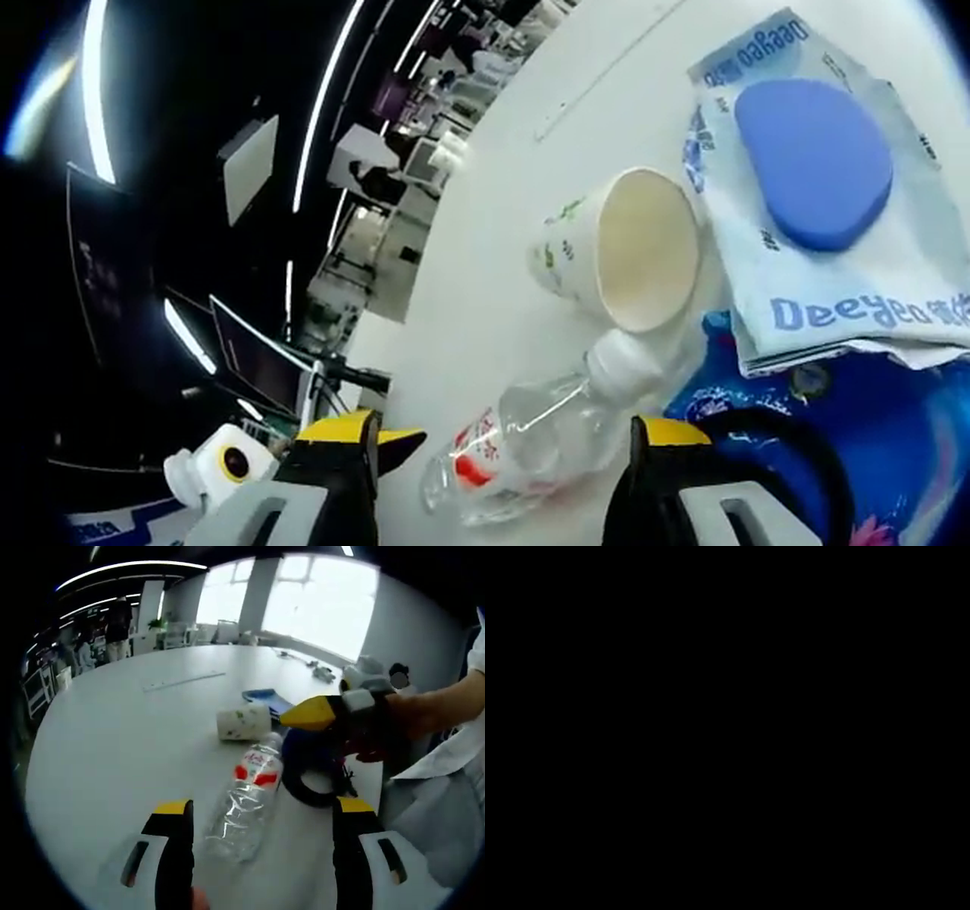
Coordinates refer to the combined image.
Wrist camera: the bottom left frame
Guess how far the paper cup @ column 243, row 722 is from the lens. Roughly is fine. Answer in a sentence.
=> The range from the camera to the paper cup @ column 243, row 722 is 241 millimeters.
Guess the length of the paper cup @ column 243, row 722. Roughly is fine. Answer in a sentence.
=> From one end to the other, the paper cup @ column 243, row 722 is roughly 83 millimeters.
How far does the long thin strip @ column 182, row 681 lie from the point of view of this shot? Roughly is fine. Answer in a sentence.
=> The camera is separated from the long thin strip @ column 182, row 681 by 436 millimeters.
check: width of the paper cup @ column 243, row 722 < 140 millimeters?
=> Yes
